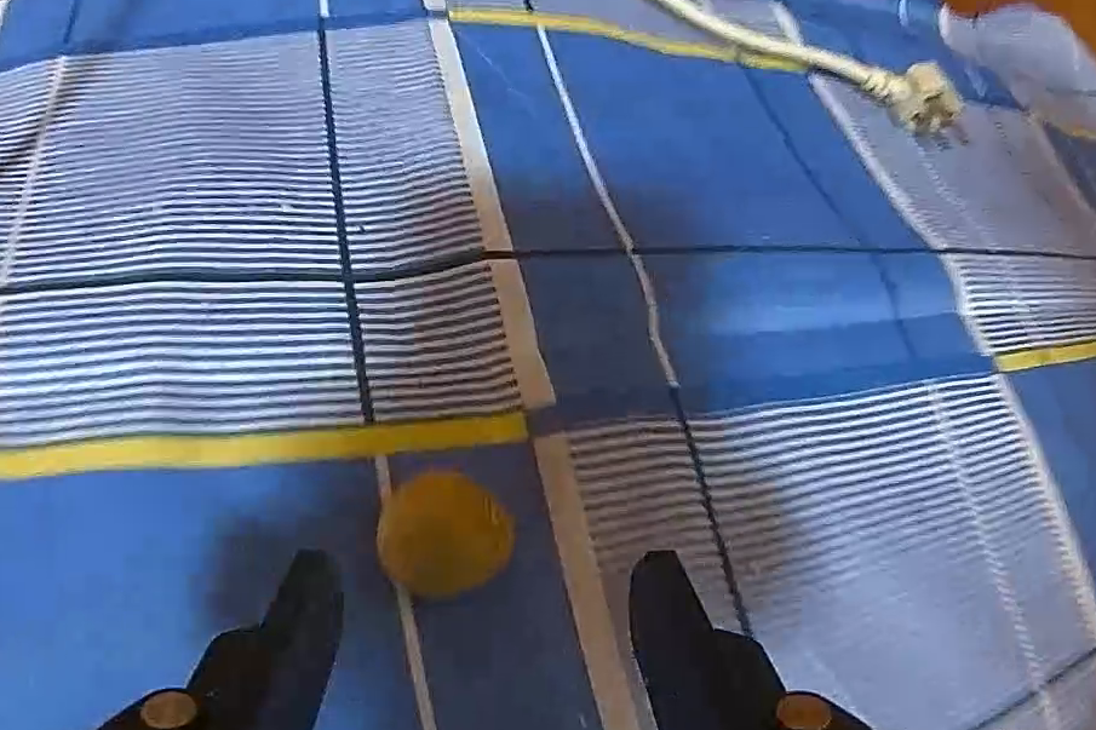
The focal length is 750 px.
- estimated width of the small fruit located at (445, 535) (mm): 28
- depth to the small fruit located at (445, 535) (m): 0.140
